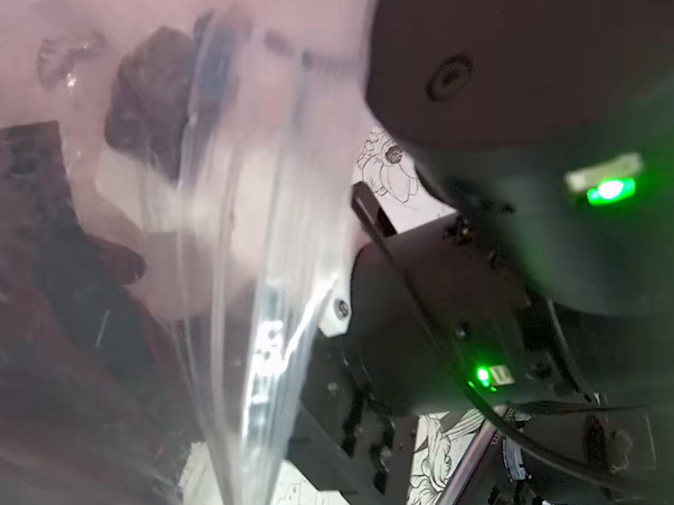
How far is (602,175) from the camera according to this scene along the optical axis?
0.07 m

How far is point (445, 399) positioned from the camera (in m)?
0.16

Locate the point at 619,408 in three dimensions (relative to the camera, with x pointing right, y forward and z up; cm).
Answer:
(7.4, 14.8, -4.0)

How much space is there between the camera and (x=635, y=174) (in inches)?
2.91

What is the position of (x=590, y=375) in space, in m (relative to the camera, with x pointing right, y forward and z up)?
(0.063, 0.142, -0.031)

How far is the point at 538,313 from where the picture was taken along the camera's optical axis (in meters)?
0.14

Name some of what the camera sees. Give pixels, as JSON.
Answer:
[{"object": "vacuum bag", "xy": [248, 359]}]

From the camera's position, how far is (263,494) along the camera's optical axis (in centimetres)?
10.6

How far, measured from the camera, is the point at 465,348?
0.15m

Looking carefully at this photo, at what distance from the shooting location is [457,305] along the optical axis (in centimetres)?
15.6

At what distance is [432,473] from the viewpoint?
0.37m
